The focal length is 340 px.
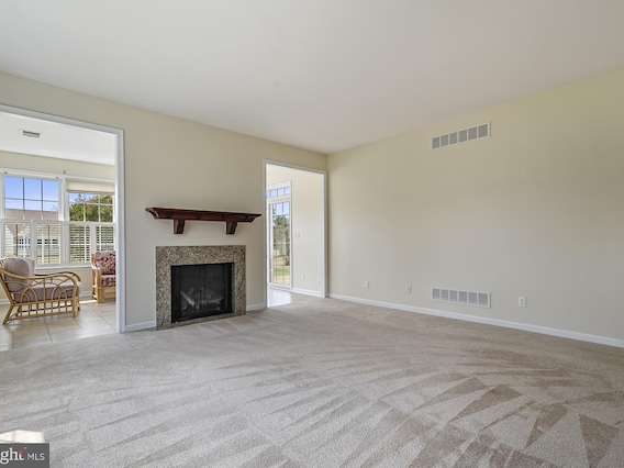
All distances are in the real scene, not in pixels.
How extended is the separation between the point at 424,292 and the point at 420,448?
11.6ft

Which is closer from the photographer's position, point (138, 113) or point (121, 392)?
point (121, 392)

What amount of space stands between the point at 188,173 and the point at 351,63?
2.77m

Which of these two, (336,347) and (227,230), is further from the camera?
(227,230)

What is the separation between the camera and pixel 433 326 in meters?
4.29

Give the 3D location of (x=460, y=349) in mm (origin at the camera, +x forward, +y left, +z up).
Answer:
(3365, -1524, -1186)

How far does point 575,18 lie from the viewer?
8.40ft

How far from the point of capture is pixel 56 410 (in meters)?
2.32

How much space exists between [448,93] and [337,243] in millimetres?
3404

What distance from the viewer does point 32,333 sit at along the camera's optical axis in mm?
4271

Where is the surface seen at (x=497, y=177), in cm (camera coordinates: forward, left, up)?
(431, -243, 74)

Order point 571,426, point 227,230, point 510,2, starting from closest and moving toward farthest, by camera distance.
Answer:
point 571,426 < point 510,2 < point 227,230

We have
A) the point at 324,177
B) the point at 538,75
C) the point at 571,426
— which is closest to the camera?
the point at 571,426

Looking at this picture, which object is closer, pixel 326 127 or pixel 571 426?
pixel 571 426

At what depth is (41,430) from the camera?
207cm

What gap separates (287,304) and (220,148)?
9.31 feet

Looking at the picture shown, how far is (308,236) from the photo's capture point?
7.31 meters

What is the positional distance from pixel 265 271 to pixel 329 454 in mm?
4026

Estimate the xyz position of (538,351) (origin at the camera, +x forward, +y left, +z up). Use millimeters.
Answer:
(3281, -2284, -1178)

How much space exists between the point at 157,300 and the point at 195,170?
1.87 metres

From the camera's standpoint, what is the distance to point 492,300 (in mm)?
4329

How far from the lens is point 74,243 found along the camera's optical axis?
709cm

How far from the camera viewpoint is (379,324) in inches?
176
